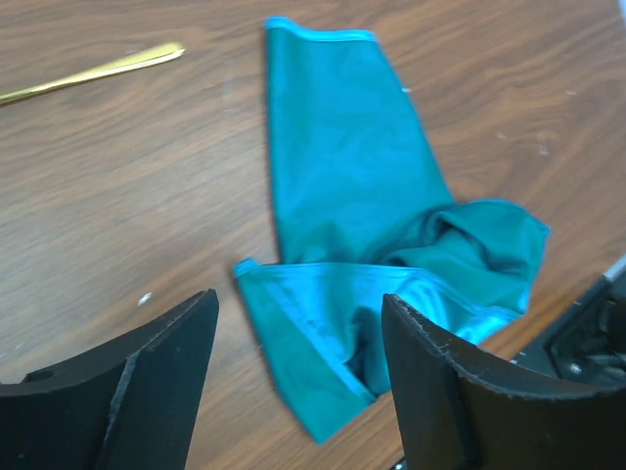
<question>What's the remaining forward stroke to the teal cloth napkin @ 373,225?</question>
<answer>134 millimetres</answer>
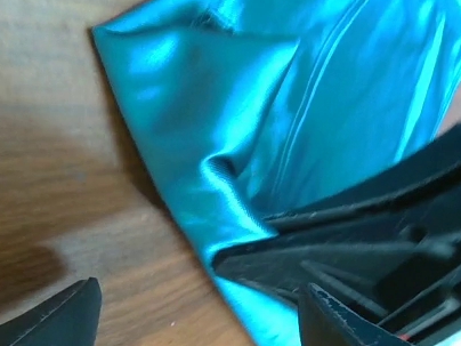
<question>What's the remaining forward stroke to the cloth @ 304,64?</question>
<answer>108 millimetres</answer>
